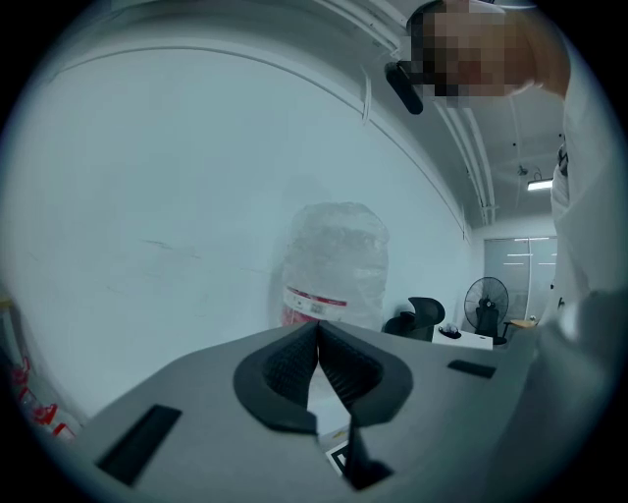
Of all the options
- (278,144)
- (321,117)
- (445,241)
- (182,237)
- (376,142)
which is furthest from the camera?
(445,241)

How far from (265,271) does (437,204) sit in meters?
1.557

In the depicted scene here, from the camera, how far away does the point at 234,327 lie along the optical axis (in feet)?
1.189

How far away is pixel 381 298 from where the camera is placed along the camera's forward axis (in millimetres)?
293

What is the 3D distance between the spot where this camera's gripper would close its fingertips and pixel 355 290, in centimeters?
15.2

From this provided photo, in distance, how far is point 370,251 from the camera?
260 millimetres

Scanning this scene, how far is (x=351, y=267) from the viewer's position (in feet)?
0.809

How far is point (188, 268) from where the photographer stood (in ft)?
1.039

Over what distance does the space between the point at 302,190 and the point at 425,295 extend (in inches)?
44.67

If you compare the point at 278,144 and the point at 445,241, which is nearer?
the point at 278,144

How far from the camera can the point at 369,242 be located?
10.22 inches

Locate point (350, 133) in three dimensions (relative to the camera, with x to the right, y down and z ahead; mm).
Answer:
(177, -577, 613)

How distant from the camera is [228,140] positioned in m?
0.364

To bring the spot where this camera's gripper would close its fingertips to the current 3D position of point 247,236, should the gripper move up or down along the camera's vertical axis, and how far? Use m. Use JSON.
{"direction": "up", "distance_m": 0.090}

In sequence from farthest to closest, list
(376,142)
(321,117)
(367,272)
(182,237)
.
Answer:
(376,142) → (321,117) → (182,237) → (367,272)

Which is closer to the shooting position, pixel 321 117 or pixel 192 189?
pixel 192 189

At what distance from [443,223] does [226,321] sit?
70.93 inches

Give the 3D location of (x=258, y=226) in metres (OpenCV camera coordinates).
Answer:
(-0.164, -0.066, 0.411)

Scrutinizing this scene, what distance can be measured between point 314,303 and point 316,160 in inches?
19.85

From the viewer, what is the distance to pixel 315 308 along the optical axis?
25.7cm

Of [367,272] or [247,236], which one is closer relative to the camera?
[367,272]

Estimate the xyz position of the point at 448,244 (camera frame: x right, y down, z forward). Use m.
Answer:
(1.456, -0.055, 1.287)

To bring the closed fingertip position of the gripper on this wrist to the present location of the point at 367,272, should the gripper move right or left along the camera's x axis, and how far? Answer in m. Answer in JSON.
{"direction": "right", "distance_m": 0.086}

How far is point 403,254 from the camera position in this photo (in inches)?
30.47

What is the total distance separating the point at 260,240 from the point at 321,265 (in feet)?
0.778

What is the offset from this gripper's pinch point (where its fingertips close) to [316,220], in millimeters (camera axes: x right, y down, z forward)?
(-6, -104, 148)

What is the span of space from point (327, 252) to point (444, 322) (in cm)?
195.5
